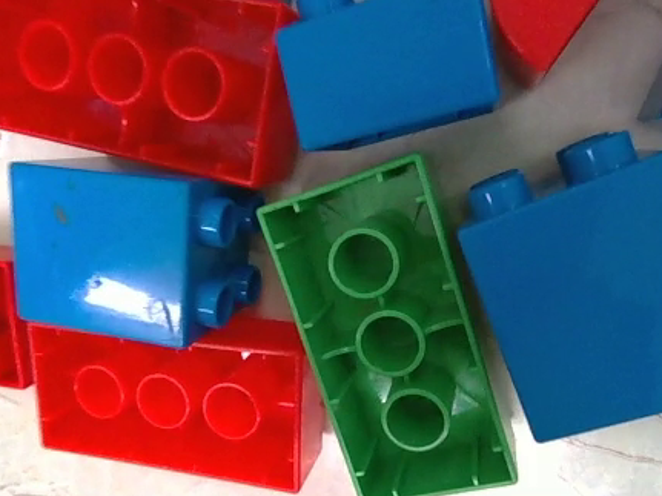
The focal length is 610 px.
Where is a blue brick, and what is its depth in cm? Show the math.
Pixel: (132, 254)
Edges: (14, 231), (260, 275)
Apparent size = √((260 - 14)² + (275 - 231)²) = 250 px
Real size ≈ 5.0 cm
Distance = focal length · real size / apparent size = 610 · 5.0 / 250 = 12.2 cm
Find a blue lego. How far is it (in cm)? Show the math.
Pixel: (593, 277)
Edges: (563, 188), (636, 418)
Apparent size = √((636 - 563)² + (418 - 188)²) = 241 px
Real size ≈ 3.8 cm
Distance = focal length · real size / apparent size = 610 · 3.8 / 241 = 9.6 cm
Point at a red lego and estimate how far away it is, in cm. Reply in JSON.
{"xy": [128, 66], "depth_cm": 11.6}
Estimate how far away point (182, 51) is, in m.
0.108
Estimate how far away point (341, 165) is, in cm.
12.7
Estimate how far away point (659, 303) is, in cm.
8.9
